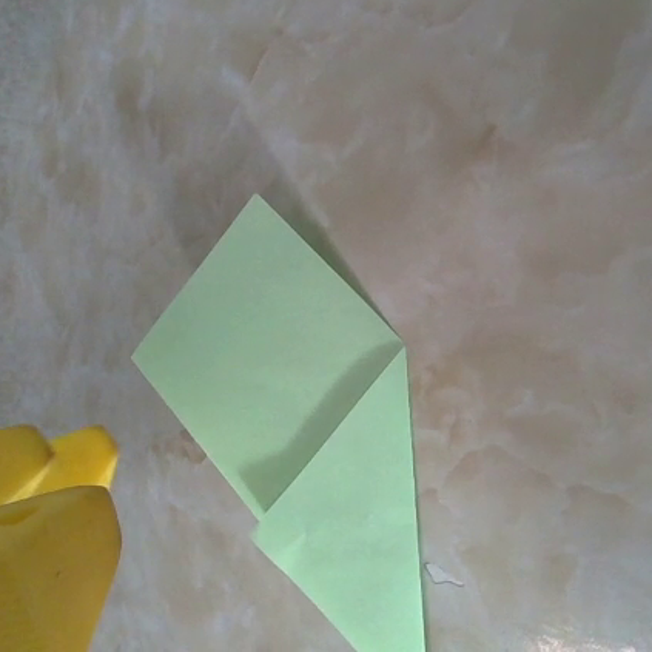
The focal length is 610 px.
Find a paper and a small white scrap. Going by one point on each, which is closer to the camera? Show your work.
Paper: pixel (270, 359), depth: about 26.7 cm
Small white scrap: pixel (438, 575), depth: about 21.8 cm
Depths: 21.8 < 26.7
Closer to the camera: small white scrap
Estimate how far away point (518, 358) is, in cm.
19.6
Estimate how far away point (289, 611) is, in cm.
27.5
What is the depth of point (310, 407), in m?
0.26
